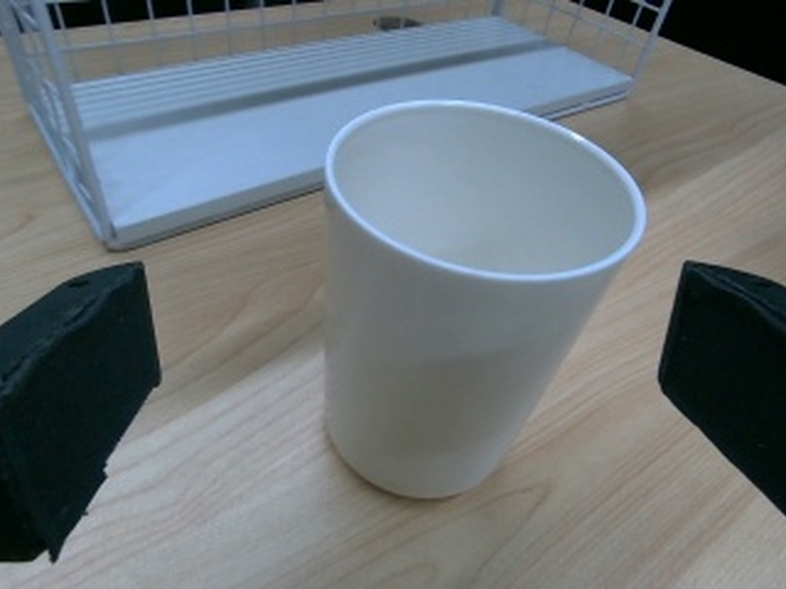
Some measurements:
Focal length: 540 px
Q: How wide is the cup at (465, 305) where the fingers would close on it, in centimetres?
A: Roughly 6.0 cm.
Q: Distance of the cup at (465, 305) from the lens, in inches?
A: Roughly 4.1 in.
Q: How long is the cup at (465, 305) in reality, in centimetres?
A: Roughly 11.2 cm.
